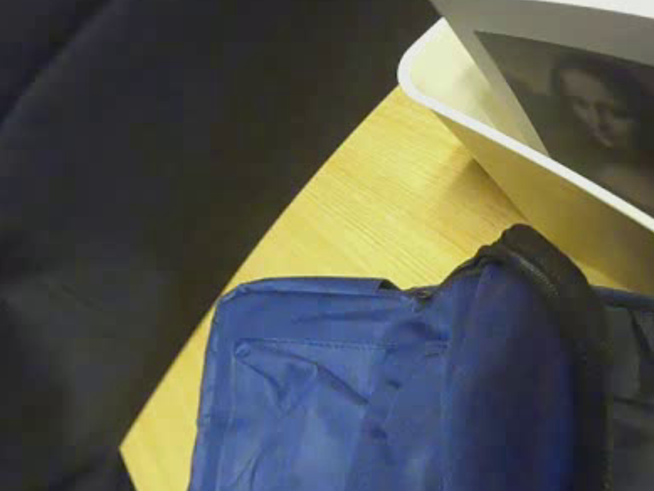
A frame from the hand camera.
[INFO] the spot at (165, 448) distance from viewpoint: 57 cm
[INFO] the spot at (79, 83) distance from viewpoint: 36 cm
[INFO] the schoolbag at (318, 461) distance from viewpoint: 30 cm
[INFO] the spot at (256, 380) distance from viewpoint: 36 cm
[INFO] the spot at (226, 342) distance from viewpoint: 38 cm
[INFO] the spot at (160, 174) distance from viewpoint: 46 cm
